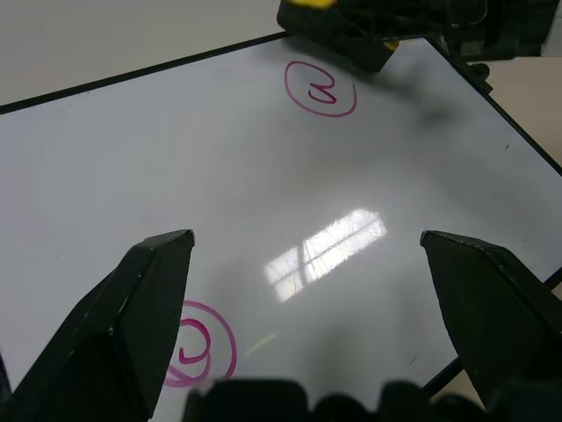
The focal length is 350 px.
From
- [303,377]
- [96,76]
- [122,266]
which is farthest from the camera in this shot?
[96,76]

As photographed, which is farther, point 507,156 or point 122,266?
point 507,156

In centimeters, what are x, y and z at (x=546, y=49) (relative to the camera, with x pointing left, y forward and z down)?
(-12.0, 15.2, -7.3)

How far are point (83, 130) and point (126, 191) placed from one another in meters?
0.040

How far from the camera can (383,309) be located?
14.6 centimetres

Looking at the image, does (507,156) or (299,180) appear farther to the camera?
(507,156)

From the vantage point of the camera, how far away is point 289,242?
154 mm

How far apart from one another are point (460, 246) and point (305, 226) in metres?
0.081

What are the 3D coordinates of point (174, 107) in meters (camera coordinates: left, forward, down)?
(0.054, 0.178, -0.054)

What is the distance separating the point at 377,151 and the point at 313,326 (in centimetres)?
10.1

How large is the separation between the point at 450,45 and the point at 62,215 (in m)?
0.188

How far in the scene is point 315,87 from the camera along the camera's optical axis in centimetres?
20.1

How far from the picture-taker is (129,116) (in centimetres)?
17.1

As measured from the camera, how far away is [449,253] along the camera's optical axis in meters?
0.091

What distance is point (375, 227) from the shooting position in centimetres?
16.5

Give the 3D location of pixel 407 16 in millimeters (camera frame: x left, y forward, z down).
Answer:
(-57, 152, -88)

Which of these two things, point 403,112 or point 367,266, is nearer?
point 367,266

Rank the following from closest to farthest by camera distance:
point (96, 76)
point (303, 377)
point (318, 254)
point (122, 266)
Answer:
point (122, 266), point (303, 377), point (318, 254), point (96, 76)

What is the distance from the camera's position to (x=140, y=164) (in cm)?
15.9

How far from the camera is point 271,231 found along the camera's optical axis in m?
0.156

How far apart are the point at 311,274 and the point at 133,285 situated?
9.3 centimetres

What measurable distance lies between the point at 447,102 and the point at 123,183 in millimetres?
193

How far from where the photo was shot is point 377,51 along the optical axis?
18.9cm
